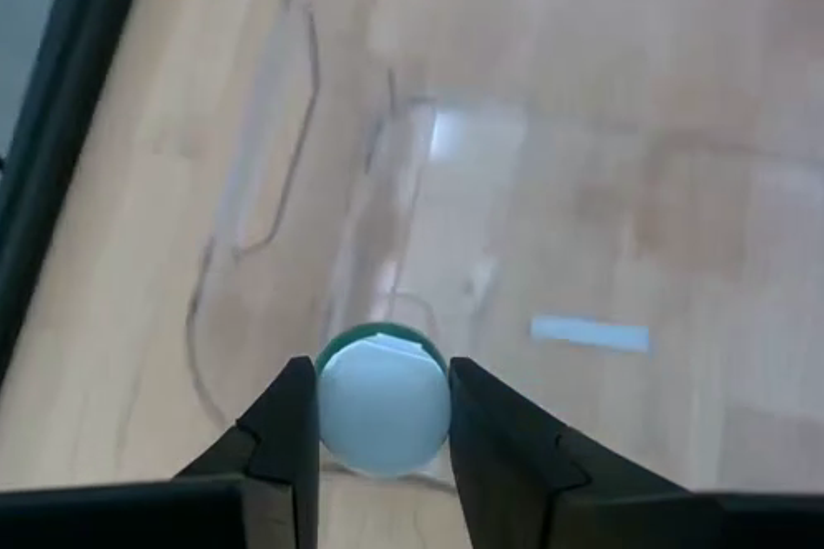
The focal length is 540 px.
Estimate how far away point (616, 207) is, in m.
0.220
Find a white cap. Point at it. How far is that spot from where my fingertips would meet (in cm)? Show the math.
Where the fingertips would meet: pixel (385, 379), depth ≈ 11.0 cm
White cap: pixel (379, 402), depth ≈ 9.3 cm
Forward = object depth − fingertip depth = 9.3 − 11.0 = -1.7 cm
Right of the fingertips ≈ -0.2 cm
Down from the fingertips ≈ 0.1 cm
Distance = √(forward² + right² + down²) = √((-1.7)² + (-0.2)² + 0.1²) = 1.7 cm
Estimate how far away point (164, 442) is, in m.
0.225
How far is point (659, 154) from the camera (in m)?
0.222
